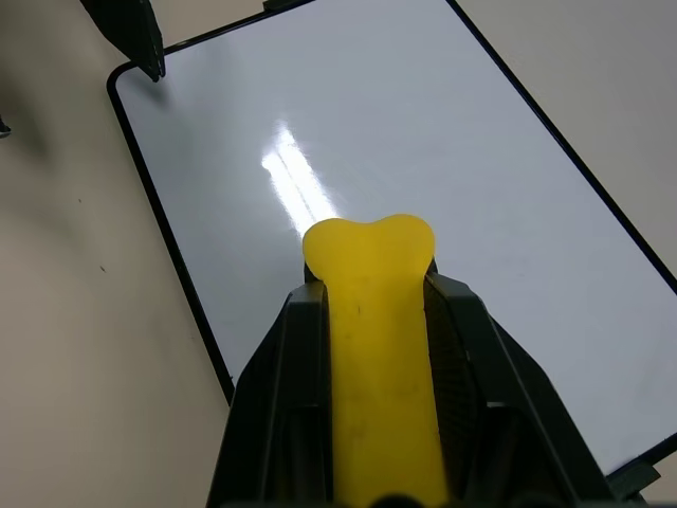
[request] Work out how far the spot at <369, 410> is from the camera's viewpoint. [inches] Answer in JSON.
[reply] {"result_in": 3.2}
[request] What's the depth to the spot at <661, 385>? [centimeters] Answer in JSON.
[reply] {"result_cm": 17.2}
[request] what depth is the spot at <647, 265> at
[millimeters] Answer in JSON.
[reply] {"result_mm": 194}
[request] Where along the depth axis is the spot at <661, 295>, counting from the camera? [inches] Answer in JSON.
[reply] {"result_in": 7.4}
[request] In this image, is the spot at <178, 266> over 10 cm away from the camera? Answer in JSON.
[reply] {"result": true}
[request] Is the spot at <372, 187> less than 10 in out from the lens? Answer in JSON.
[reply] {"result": true}
